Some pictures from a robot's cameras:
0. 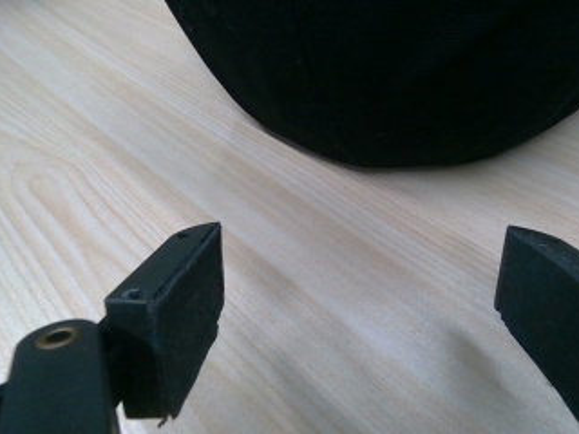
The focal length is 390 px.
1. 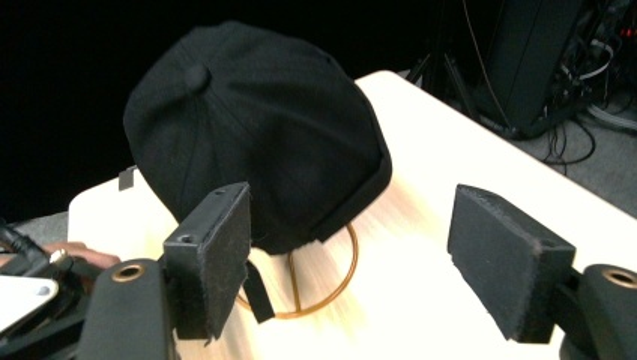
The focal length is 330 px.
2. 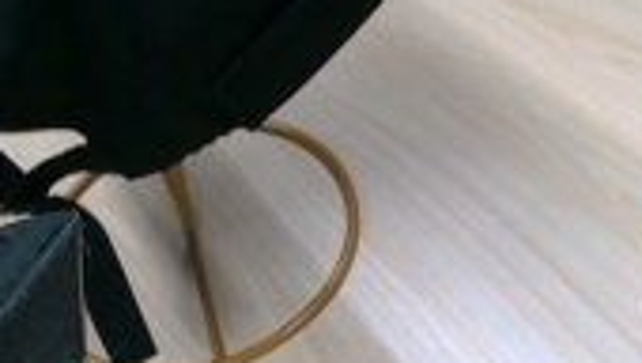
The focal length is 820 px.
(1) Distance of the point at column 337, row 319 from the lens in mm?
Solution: Approx. 346 mm.
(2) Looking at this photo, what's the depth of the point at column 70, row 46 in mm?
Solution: Approx. 214 mm.
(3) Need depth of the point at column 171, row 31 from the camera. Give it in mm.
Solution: Approx. 220 mm.
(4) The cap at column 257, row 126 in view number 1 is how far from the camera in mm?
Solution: Approx. 181 mm.
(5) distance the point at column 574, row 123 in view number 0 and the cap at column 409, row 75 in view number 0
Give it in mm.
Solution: Approx. 93 mm.
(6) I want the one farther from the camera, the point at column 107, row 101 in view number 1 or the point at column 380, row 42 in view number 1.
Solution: The point at column 380, row 42 in view number 1.
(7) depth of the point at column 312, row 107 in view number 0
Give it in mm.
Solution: Approx. 130 mm.
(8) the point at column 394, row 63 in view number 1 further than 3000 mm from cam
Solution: Nope.
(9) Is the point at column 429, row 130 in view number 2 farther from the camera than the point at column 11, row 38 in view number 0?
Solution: Yep.
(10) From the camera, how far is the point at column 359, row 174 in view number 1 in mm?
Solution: Approx. 217 mm.
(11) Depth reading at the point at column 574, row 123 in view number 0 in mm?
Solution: Approx. 151 mm.
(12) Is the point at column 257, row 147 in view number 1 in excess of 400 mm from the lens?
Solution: Nope.
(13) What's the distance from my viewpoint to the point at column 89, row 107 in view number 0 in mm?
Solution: Approx. 205 mm.
